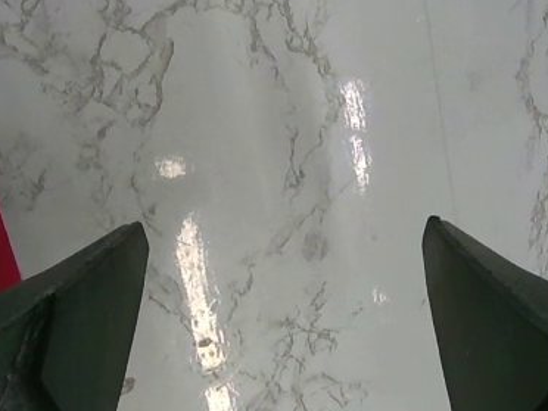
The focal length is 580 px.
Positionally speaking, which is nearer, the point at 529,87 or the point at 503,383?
the point at 503,383

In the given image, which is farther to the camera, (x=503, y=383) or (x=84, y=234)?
(x=84, y=234)

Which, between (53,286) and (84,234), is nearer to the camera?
(53,286)

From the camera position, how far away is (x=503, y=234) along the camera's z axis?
29.7cm

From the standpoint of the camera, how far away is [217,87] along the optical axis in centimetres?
22.1

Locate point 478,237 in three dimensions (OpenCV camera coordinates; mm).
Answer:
(102, 16, 289)

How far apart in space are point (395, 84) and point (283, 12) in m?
0.063

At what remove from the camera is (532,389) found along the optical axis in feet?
0.280

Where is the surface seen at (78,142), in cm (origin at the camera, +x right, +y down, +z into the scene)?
(-6.7, -2.2, 20.1)

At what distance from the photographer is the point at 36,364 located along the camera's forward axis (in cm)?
8.9

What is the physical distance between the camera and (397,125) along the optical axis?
0.260m

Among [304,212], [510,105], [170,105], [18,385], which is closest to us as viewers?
[18,385]

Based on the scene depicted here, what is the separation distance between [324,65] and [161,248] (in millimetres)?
100

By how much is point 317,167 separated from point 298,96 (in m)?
0.031

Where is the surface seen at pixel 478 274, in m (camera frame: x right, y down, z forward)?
(0.038, 0.013, 0.108)

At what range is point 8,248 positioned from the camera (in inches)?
7.26

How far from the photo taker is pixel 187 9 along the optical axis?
8.36 inches

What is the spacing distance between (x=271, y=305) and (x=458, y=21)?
0.526ft

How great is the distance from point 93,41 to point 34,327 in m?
0.137

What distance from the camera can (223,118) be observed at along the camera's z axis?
22.3cm

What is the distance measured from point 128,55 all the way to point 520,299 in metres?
0.160

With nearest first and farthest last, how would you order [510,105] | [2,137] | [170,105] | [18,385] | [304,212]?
[18,385], [2,137], [170,105], [304,212], [510,105]

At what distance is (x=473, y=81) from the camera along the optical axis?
27.8 centimetres
